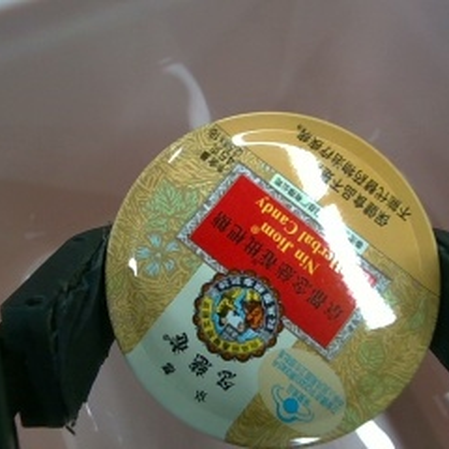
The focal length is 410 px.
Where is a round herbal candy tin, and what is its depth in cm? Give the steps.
Location: (272, 266)
Edges: (107, 279), (438, 279)
Span in pixels = 438 - 107 = 331 px
Physical span ≈ 6.5 cm
Depth = focal length * physical span / span in pixels = 410 * 6.5 / 331 = 8.1 cm
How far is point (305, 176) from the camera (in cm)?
8.0
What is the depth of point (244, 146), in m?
0.081
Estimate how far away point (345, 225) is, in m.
0.079
